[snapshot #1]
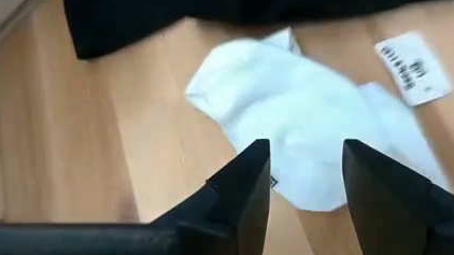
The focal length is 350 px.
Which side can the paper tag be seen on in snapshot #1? right
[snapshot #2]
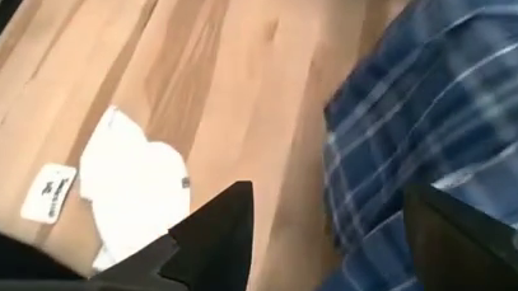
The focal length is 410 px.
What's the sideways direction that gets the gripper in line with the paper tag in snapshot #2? left
